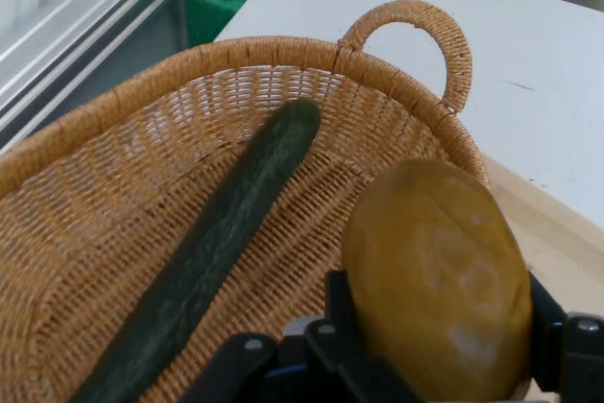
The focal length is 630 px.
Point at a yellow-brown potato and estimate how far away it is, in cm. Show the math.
Position in the image: (437, 278)
Opposite edges: (347, 280), (528, 280)
Size in the image = 528 − 347 = 181 px
True size ≈ 4.5 cm
Depth = focal length × true size / size in the image = 630 × 4.5 / 181 = 15.7 cm
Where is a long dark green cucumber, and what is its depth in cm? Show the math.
Position in the image: (191, 268)
Opposite edges: (164, 265), (212, 299)
Size in the image = √((212 − 164)² + (299 − 265)²) = 59 px
True size ≈ 3.4 cm
Depth = focal length × true size / size in the image = 630 × 3.4 / 59 = 36.3 cm
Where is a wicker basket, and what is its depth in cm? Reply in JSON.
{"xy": [94, 214], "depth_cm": 44.0}
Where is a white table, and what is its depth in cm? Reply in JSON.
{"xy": [562, 60], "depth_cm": 62.8}
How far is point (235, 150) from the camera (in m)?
0.492
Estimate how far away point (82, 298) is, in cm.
41.1
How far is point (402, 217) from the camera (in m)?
0.160
